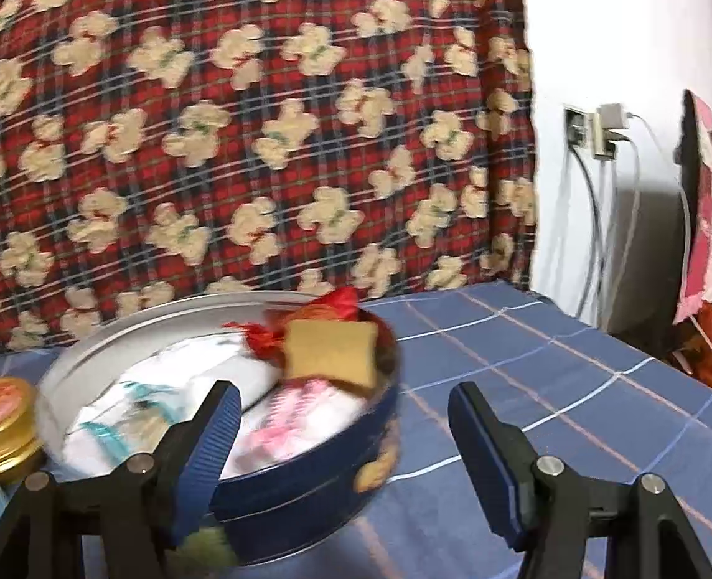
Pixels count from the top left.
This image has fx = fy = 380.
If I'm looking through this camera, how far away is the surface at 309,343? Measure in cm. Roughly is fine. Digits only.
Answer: 25
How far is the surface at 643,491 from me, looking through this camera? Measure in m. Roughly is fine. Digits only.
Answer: 0.06
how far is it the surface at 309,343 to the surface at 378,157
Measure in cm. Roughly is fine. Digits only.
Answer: 29
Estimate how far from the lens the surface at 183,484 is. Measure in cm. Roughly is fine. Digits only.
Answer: 7
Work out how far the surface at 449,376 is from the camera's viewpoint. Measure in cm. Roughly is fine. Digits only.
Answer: 34
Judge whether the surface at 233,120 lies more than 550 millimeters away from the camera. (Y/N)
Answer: N
